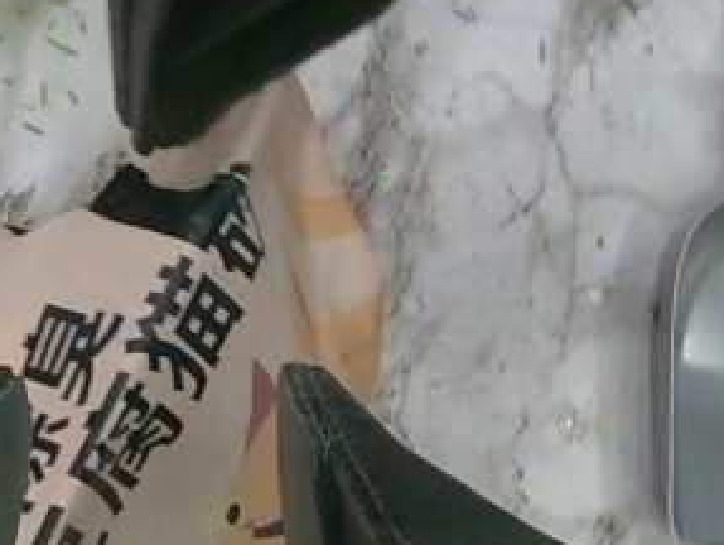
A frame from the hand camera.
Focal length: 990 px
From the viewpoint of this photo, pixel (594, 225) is 0.423 m away.
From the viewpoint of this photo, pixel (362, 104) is 0.423 m away.
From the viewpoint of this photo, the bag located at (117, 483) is 0.215 m away.
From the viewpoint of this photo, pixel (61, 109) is 0.404 m away.
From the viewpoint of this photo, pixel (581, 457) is 0.398 m away.
